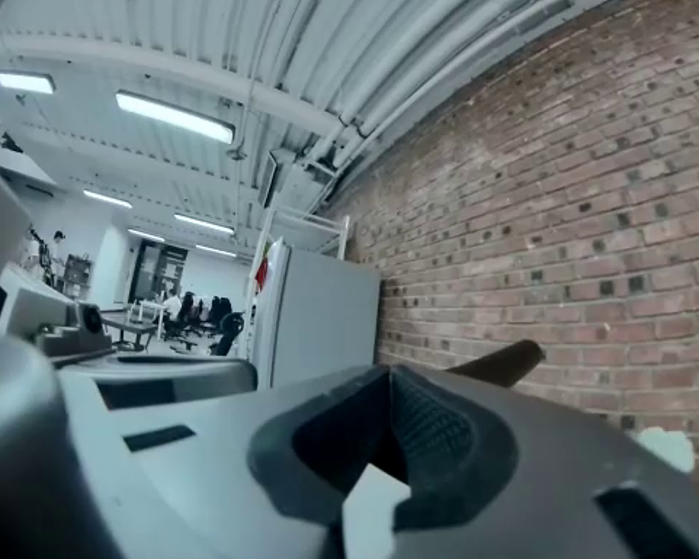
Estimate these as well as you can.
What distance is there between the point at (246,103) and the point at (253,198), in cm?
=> 201.3 centimeters
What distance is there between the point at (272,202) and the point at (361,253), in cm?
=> 71.8 centimeters
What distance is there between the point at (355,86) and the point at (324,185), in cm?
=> 101.5 centimeters
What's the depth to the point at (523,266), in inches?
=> 21.7 inches
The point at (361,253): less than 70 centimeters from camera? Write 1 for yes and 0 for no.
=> 0
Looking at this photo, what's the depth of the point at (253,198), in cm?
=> 324.6 centimeters
